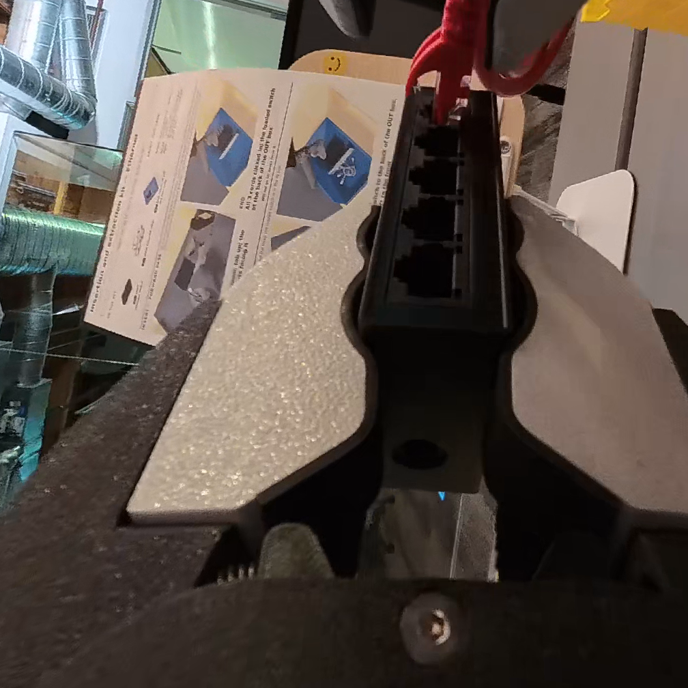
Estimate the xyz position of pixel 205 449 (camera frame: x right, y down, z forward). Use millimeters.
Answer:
(-16, 12, 77)

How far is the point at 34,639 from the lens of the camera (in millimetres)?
64

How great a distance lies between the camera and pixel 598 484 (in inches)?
2.57

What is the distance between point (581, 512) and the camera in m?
0.066

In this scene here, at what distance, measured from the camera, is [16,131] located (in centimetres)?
270.0

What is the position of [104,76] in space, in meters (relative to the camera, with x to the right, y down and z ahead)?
(-1.596, -1.852, 3.819)

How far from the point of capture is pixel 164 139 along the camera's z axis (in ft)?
1.951

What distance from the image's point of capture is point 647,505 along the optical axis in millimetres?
63

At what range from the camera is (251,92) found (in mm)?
522

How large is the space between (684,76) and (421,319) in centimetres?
47.7

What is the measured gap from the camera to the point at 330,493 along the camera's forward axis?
2.97 inches

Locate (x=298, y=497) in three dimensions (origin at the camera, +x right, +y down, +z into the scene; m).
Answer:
(-0.004, 0.017, 0.072)

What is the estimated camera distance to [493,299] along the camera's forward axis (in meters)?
0.087
